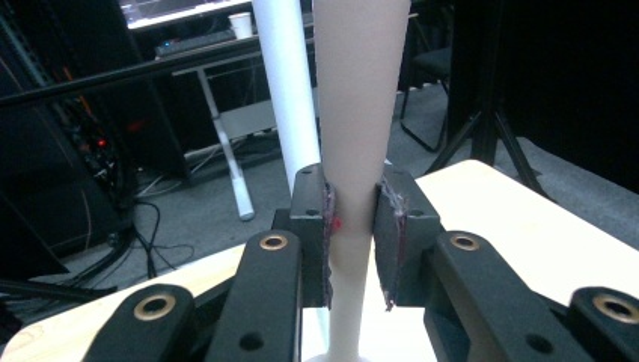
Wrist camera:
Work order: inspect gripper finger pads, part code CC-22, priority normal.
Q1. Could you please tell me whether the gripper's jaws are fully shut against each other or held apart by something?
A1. Held apart, around a pale post

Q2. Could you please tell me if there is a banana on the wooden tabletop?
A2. No

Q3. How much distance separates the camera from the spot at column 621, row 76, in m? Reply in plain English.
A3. It's 1.07 m away.

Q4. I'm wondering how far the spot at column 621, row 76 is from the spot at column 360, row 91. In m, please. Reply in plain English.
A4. Around 1.44 m.

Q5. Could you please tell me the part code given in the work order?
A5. CC-22

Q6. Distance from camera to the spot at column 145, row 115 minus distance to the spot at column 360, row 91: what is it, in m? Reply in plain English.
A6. 1.50 m farther.

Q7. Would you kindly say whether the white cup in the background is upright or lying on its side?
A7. Upright

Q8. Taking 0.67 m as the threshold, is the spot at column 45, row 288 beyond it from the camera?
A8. Yes

